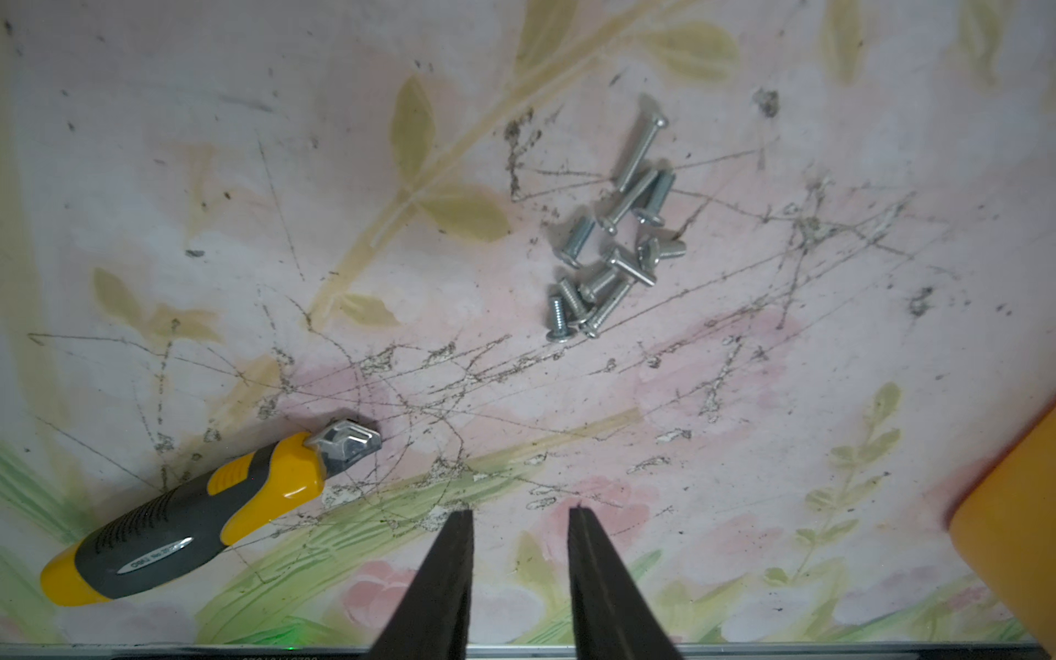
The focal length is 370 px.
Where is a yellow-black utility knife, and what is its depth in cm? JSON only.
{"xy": [170, 534], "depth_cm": 15.1}
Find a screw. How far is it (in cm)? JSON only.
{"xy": [658, 120], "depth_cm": 10.9}
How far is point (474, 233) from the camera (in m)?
0.125
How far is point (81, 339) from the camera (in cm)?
13.1
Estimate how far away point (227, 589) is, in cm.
20.4
